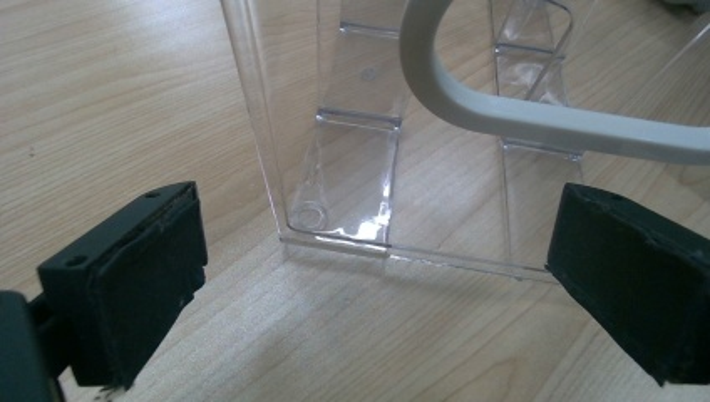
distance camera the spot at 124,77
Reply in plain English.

Depth: 20.6 cm.

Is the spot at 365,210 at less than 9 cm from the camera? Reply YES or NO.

NO.

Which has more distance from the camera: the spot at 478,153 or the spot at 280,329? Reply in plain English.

The spot at 478,153 is farther.

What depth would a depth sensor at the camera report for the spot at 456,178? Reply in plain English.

It's 18.4 cm away.

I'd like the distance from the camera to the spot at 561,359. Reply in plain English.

The spot at 561,359 sits about 14.4 cm away.

